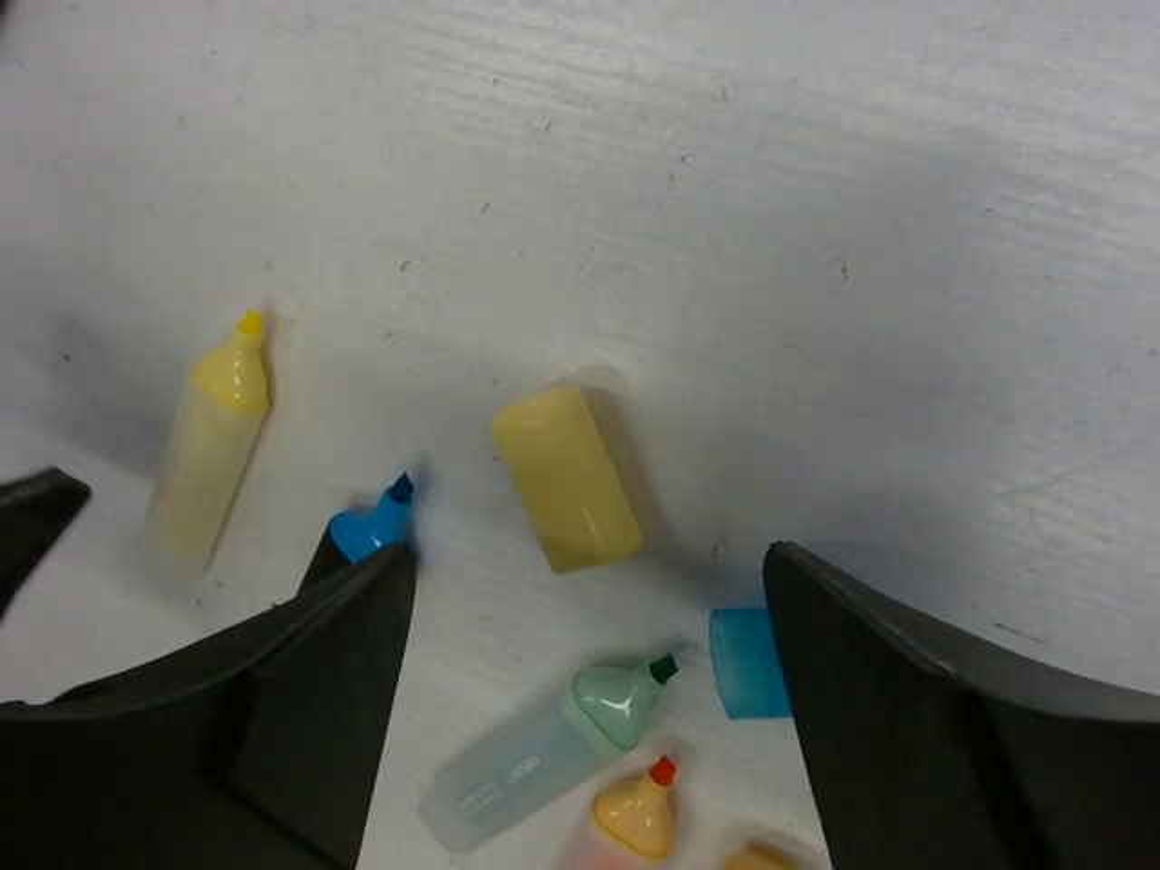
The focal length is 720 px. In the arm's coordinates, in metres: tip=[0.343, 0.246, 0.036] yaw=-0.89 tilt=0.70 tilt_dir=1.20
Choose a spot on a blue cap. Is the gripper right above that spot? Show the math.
Blue cap: at (747, 669)
Going straight down, the gripper lands at: (597, 522)
Offset right in the picture ≈ 0.034 m
Offset up in the picture ≈ -0.031 m
Picture right, in the arm's axes = (cos(yaw), sin(yaw)) = (cos(-0.89), sin(-0.89)) = (0.629, -0.777)
Picture up, in the arm's axes = (-sin(yaw), cos(yaw)) = (0.777, 0.629)
Move = offset right × picture right + offset up × picture up = 0.034 × (0.629, -0.777) + (-0.031) × (0.777, 0.629) = (-0.003, -0.046) m
Goal = tip + move = (0.343, 0.246) + (-0.003, -0.046) = (0.340, 0.200) m
Distance to move = √((-0.003)² + (-0.046)²) = 0.046 m
Lined up (within 0.02 m)? 0.046 ≥ 0.02, so no
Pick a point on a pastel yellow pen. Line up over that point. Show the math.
Pastel yellow pen: at (223, 406)
Going straight down, the gripper lands at: (597, 522)
Offset right in the picture ≈ -0.110 m
Offset up in the picture ≈ 0.015 m
Picture right, in the arm's axes = (cos(yaw), sin(yaw)) = (cos(-0.89), sin(-0.89)) = (0.629, -0.777)
Picture up, in the arm's axes = (-sin(yaw), cos(yaw)) = (0.777, 0.629)
Move = offset right × picture right + offset up × picture up = -0.110 × (0.629, -0.777) + 0.015 × (0.777, 0.629) = (-0.058, 0.095) m
Goal = tip + move = (0.343, 0.246) + (-0.058, 0.095) = (0.285, 0.341) m
Distance to move = √((-0.058)² + 0.095²) = 0.111 m
Lined up before the move (within 0.02 m)? 0.111 ≥ 0.02, so no
